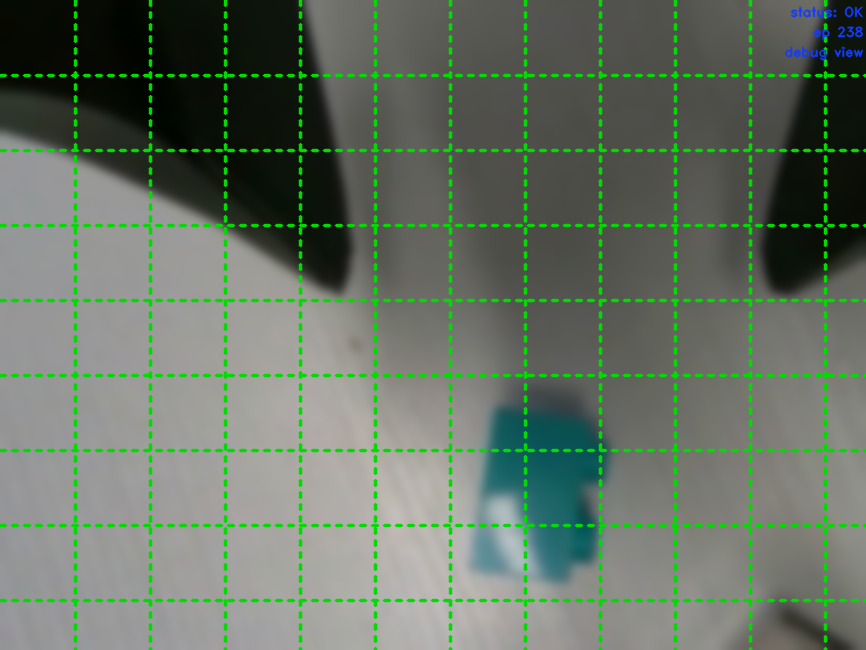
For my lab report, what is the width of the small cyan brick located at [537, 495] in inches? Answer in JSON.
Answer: {"answer_in": 0.8}
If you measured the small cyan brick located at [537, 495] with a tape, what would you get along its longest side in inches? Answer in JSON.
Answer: {"answer_in": 1.3}
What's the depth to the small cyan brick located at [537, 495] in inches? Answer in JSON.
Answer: {"answer_in": 5.9}
